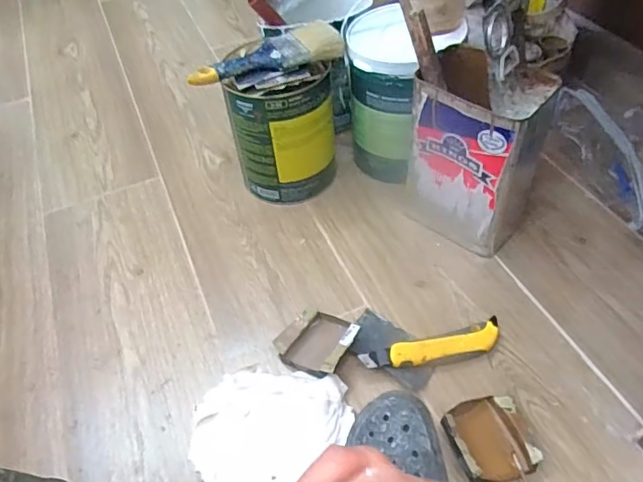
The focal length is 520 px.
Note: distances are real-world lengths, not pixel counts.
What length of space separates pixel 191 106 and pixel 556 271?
73.7cm

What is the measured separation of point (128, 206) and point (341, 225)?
35.7 cm

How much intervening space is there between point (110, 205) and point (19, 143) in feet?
0.991

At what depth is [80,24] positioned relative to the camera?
1.316 meters

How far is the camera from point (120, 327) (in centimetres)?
71.6

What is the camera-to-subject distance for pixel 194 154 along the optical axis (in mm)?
942

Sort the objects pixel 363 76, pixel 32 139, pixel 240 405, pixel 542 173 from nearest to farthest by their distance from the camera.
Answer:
1. pixel 240 405
2. pixel 363 76
3. pixel 542 173
4. pixel 32 139

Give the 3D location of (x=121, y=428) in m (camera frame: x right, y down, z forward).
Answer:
(-0.236, 0.222, 0.620)

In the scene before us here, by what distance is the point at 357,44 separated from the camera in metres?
0.737

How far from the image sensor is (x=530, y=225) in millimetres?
767

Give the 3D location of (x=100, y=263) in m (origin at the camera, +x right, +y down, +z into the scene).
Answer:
(-0.334, 0.034, 0.789)

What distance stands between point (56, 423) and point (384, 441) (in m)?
0.402

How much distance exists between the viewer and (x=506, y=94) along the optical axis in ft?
1.971

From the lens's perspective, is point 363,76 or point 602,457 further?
point 363,76

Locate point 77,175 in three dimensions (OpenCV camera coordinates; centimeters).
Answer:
(-43.2, -11.5, 92.7)

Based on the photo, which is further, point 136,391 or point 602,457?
point 136,391

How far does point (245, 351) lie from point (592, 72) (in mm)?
840

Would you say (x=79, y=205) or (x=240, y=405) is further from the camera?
(x=79, y=205)

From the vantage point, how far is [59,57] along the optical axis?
122.0 centimetres

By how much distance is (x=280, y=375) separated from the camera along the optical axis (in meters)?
0.640

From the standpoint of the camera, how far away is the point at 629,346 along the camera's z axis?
0.639m

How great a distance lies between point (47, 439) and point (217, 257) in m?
0.317

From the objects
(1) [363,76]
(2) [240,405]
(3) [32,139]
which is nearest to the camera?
(2) [240,405]
